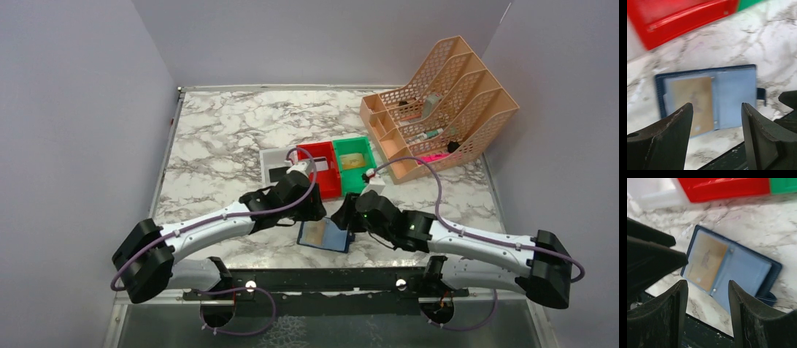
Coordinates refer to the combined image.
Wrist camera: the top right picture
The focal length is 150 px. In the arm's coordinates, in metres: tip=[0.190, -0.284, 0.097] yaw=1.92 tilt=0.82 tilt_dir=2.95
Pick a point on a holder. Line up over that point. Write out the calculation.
Holder: at (734, 95)
Going straight down, the gripper lands at: (693, 91)
Gap right in the image ≈ 0.066 m
Gap up in the image ≈ -0.014 m
Image right, in the arm's axes = (cos(yaw), sin(yaw)) = (cos(1.92), sin(1.92)) = (-0.342, 0.940)
Image up, in the arm's axes = (-sin(yaw), cos(yaw)) = (-0.940, -0.342)
Move = gap right × image right + gap up × image up = 0.066 × (-0.342, 0.940) + (-0.014) × (-0.940, -0.342) = (-0.009, 0.067) m
Goal = tip + move = (0.190, -0.284) + (-0.009, 0.067) = (0.181, -0.217) m
Length of the move = √((-0.009)² + 0.067²) = 0.068 m
Lined up to begin with (within 0.02 m)? 0.068 ≥ 0.02, so no
